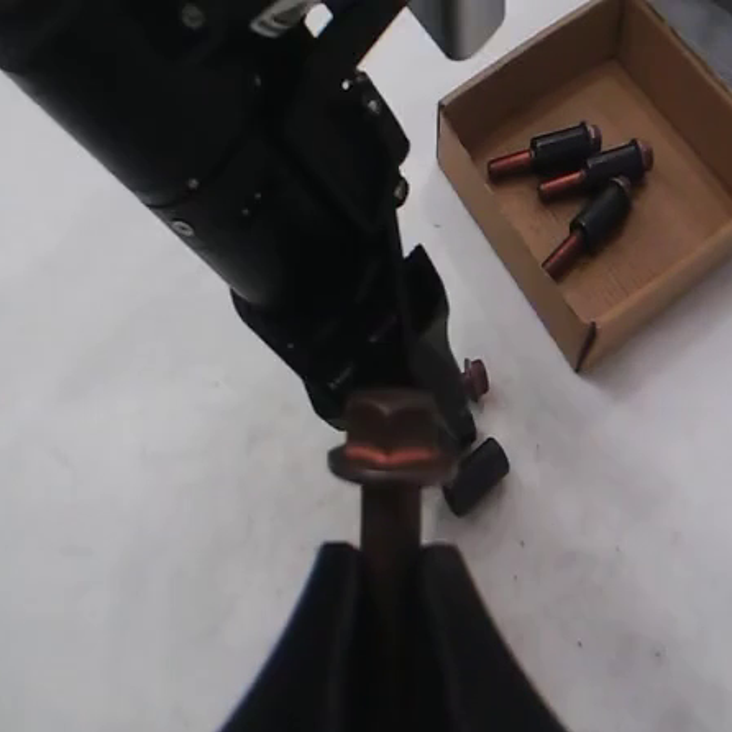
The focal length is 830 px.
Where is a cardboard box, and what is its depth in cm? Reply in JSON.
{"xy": [609, 66], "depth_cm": 45.1}
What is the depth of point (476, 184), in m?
0.39
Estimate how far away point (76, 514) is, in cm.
37.2
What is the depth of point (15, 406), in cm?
39.2
